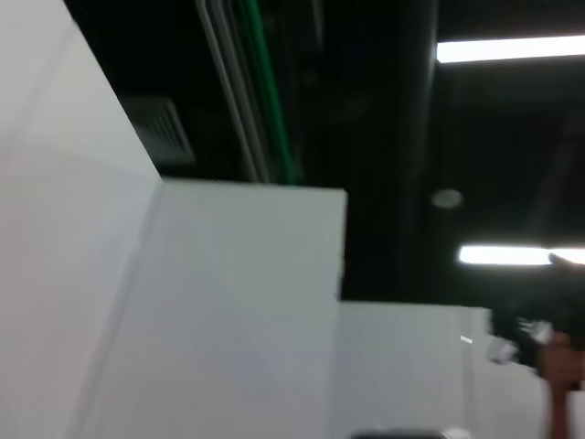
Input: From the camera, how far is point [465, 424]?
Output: around 114.9 cm
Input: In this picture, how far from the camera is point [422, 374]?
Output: around 124.3 cm
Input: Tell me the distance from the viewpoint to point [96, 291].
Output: around 81.6 cm
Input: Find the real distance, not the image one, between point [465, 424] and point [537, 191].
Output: around 176.4 cm
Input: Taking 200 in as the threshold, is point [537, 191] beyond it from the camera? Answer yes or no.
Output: no
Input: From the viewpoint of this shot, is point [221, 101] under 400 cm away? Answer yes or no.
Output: yes
